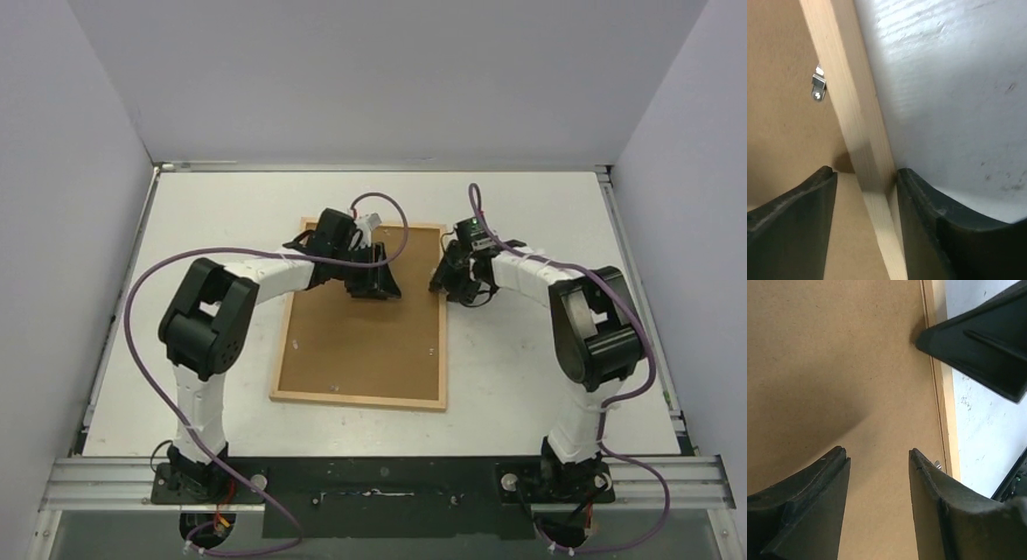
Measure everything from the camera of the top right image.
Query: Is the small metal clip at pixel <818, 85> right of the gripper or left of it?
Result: Left.
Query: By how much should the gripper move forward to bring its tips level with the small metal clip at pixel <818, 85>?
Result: 0.026 m.
